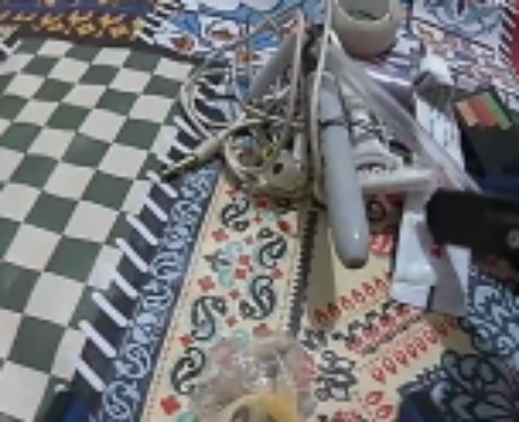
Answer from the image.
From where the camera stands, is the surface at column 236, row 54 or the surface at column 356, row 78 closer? The surface at column 356, row 78.
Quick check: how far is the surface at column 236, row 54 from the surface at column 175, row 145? 6.7 centimetres.
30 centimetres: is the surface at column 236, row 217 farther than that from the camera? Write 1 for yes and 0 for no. 0
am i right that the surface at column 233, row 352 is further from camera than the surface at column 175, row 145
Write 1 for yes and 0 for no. 0
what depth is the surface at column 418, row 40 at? 24.8 centimetres.
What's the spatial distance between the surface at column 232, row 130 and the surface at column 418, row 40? 13.3 centimetres.
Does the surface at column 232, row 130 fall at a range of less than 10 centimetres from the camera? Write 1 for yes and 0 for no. 0
